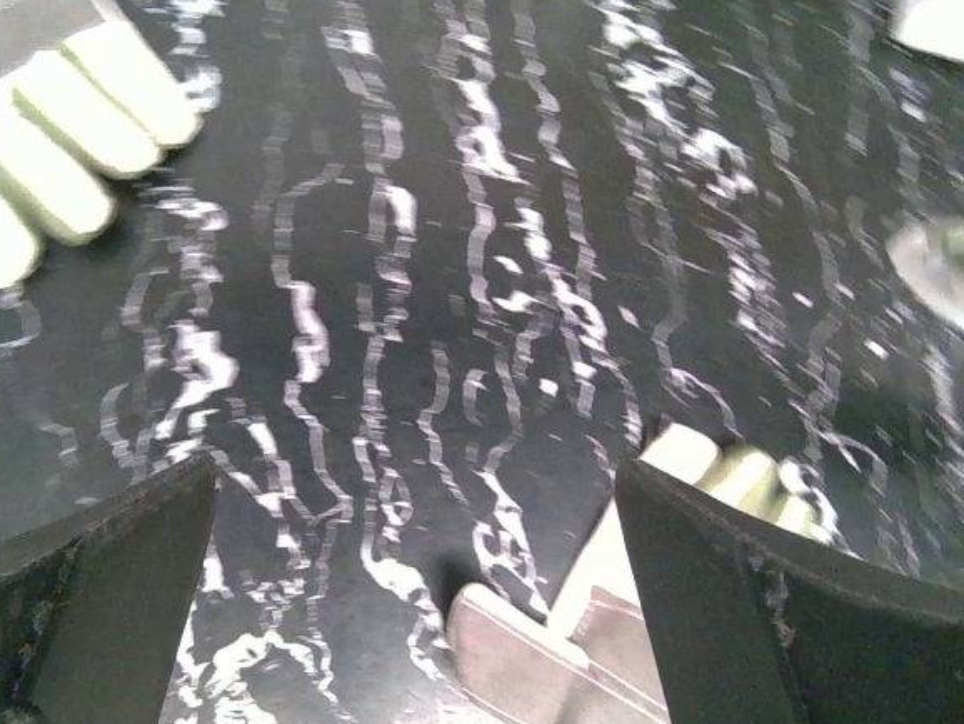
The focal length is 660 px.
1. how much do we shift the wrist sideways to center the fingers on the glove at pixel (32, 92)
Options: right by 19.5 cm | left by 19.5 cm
left by 19.5 cm
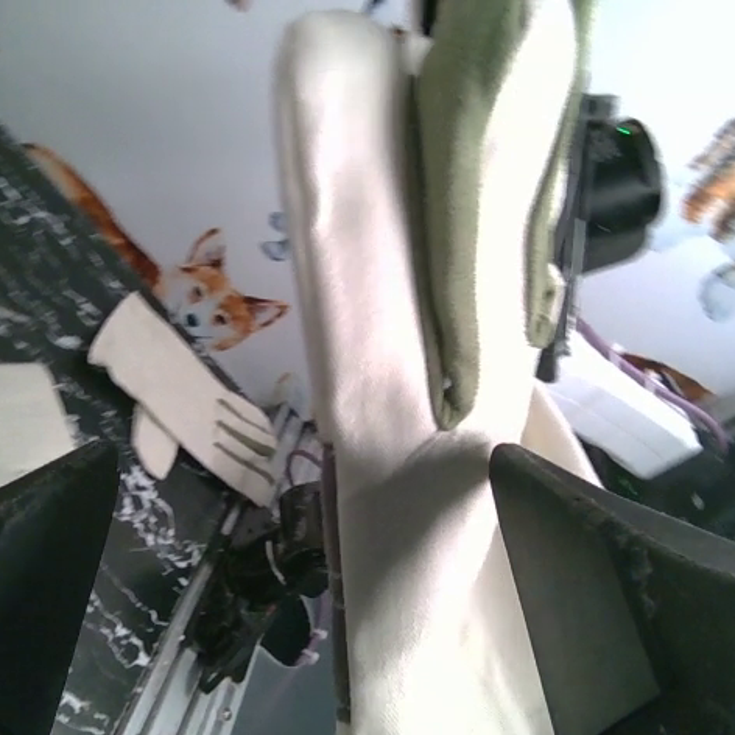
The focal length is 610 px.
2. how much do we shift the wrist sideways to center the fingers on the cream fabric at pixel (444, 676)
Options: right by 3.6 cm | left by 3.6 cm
right by 3.6 cm
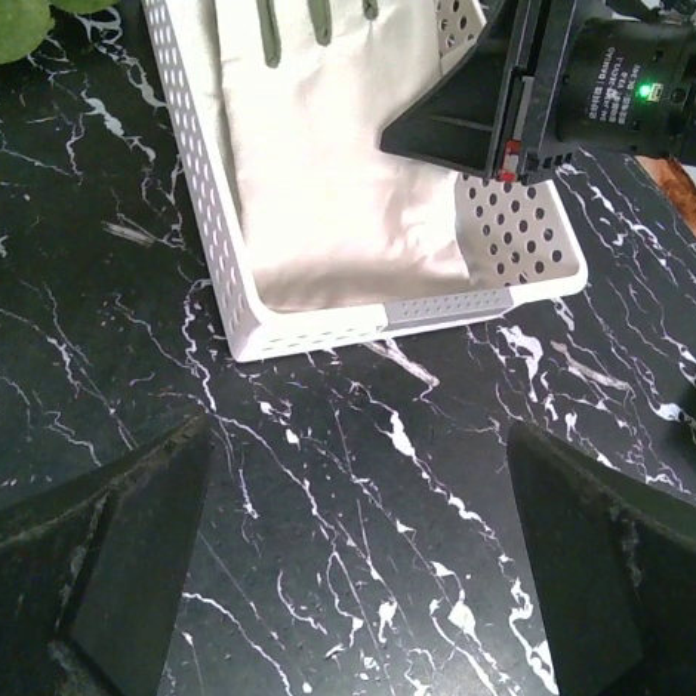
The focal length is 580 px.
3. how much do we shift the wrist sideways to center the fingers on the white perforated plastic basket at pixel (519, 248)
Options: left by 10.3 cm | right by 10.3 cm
right by 10.3 cm
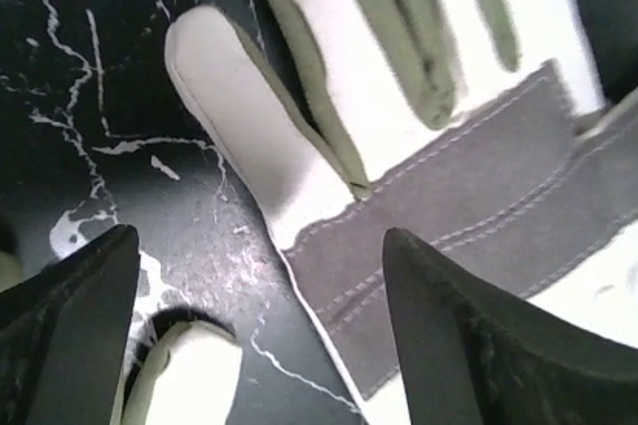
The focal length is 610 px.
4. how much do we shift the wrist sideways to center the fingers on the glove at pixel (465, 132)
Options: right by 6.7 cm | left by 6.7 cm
right by 6.7 cm
